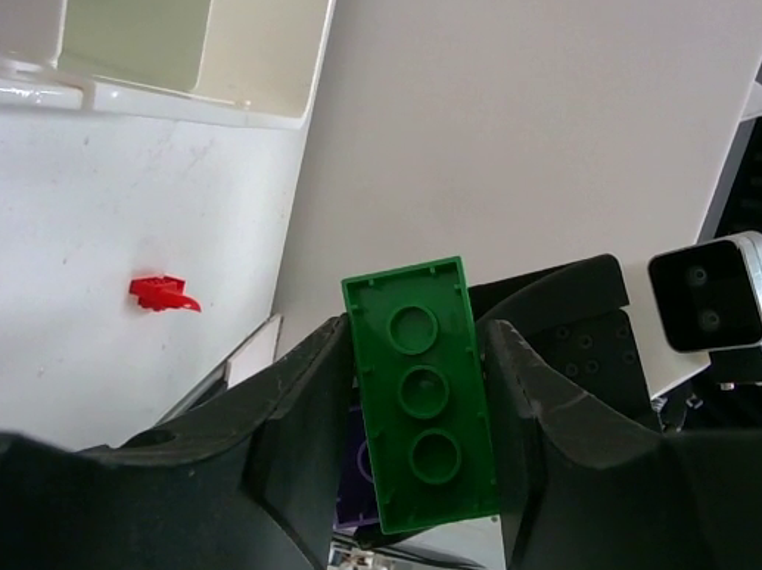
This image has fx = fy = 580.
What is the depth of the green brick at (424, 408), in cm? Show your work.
Real size ≈ 6.1 cm
Opposite edges: (402, 269), (443, 523)
Apparent size = √((443 - 402)² + (523 - 269)²) = 257 px
Distance from the camera = focal length · real size / apparent size = 580 · 6.1 / 257 = 13.8 cm
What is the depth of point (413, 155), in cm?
75.6
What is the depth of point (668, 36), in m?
0.727
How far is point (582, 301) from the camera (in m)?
0.215
